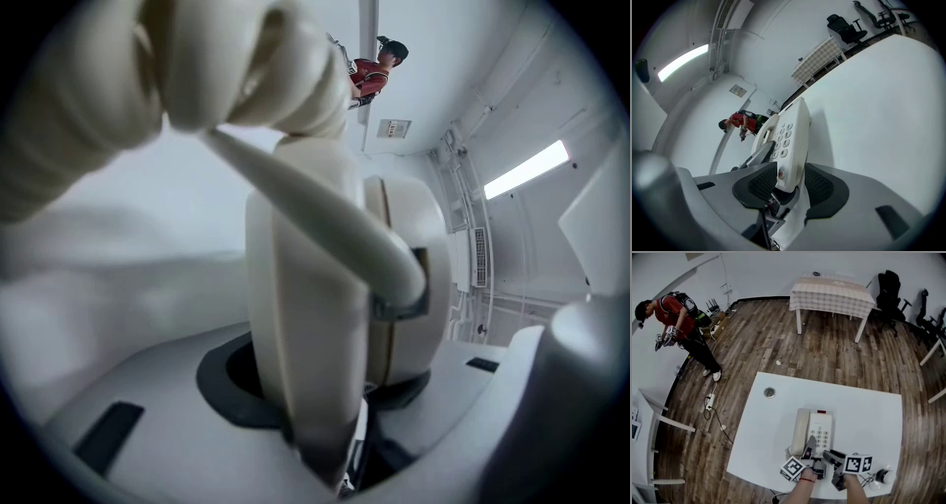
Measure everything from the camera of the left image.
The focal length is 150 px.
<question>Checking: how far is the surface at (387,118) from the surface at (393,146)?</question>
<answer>0.68 m.</answer>
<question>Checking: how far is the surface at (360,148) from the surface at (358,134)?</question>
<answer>0.32 m.</answer>
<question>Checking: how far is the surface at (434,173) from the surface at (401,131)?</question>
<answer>1.10 m.</answer>
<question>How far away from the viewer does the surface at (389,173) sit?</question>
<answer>2.40 m.</answer>
